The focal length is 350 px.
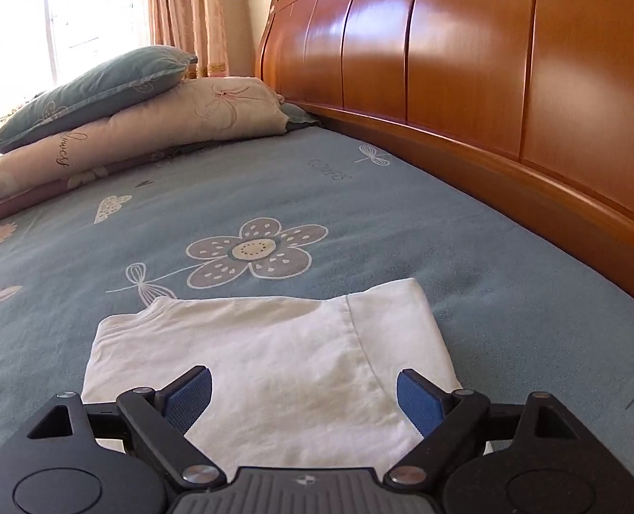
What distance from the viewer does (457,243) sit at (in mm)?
347

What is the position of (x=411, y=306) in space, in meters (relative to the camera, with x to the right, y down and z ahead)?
(0.062, 0.031, 0.221)

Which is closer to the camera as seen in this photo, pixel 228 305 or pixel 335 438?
pixel 335 438

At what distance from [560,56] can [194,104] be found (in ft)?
2.633

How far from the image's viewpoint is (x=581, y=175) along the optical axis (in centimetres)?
29.7

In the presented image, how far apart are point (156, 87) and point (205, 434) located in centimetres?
91.1

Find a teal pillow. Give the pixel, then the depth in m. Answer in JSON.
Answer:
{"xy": [96, 91], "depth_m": 0.734}

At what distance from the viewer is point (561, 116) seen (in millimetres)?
303

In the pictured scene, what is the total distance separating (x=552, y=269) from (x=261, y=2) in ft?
7.054

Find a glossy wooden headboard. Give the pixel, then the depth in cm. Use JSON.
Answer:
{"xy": [529, 72], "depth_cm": 32.6}

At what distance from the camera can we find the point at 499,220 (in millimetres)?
392

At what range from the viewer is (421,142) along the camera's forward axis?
0.540m

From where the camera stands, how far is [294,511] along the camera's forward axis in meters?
0.045

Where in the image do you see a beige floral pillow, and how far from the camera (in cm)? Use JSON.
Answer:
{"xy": [167, 119], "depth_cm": 77.9}

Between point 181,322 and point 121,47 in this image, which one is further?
point 121,47

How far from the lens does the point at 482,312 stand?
10.06 inches

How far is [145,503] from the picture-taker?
4.1 centimetres

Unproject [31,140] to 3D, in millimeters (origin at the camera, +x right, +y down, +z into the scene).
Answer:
(-809, -365, 720)

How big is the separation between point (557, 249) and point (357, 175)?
31.7 centimetres

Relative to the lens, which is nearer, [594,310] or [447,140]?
[594,310]

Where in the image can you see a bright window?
[53,30]
